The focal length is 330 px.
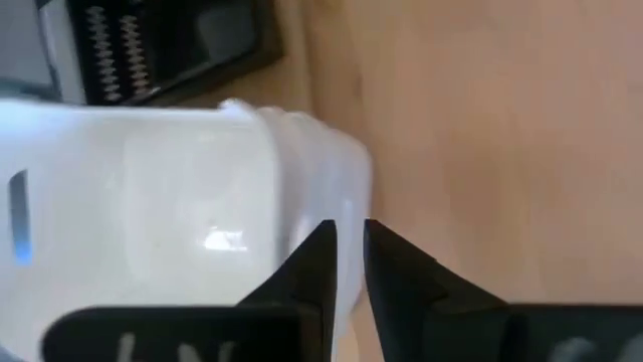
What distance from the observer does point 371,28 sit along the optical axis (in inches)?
9.63

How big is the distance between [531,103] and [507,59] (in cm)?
3.2

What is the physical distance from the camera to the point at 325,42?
10.30 inches

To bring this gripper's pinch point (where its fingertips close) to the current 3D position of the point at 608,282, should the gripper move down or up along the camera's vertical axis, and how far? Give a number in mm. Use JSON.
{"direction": "down", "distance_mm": 42}

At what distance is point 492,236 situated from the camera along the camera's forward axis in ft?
0.722

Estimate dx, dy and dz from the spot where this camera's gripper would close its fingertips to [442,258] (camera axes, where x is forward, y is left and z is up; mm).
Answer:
(127, -78, -38)

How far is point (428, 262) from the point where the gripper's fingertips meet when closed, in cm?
3.8

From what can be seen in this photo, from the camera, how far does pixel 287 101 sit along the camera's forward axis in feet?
0.825

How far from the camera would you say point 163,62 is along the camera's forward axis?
280 mm

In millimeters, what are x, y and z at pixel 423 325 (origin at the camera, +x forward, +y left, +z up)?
(63, -20, -28)

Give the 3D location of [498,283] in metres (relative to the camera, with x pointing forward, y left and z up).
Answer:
(0.220, -0.121, -0.069)

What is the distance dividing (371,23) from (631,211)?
8.05 inches

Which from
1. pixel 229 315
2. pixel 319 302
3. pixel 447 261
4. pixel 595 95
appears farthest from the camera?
pixel 447 261

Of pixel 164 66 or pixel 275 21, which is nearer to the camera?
pixel 275 21

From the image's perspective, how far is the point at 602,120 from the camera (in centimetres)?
18.9

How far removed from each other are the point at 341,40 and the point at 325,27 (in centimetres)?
1.9

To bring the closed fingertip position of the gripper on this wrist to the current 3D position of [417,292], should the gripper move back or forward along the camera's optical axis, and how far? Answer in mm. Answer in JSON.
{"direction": "back", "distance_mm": 44}

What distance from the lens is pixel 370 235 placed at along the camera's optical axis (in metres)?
0.096

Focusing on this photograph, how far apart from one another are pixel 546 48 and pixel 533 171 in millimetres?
75

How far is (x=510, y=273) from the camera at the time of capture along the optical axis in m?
0.216

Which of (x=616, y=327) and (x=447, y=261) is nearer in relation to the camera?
(x=616, y=327)

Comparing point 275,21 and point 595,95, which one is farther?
point 275,21

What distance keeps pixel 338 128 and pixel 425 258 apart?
0.646 ft

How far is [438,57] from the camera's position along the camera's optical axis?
226mm

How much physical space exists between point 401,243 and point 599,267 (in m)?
0.188

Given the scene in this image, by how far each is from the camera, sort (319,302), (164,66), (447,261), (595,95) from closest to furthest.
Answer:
(319,302) → (595,95) → (447,261) → (164,66)

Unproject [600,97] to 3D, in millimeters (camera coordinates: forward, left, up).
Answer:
(188, -163, 49)
